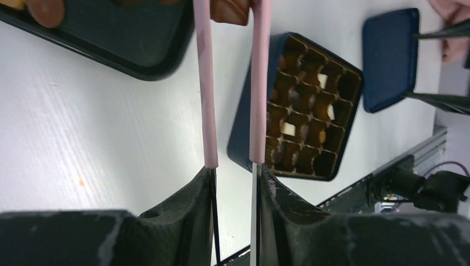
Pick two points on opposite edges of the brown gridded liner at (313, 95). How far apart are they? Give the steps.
Real size ~ 18.0 cm
Opposite edges: (290, 175), (327, 52)
Size in pixels = sqrt((327 - 290)**2 + (175 - 52)**2) = 128 px
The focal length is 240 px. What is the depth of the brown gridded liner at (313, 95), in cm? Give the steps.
Depth = focal length * real size / size in pixels = 240 * 18.0 / 128 = 33.8 cm
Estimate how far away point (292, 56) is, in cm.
31.8
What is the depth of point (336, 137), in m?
0.386
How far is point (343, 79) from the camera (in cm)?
37.8
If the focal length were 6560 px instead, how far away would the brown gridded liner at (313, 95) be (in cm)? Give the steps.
Depth = focal length * real size / size in pixels = 6560 * 18.0 / 128 = 922.5 cm
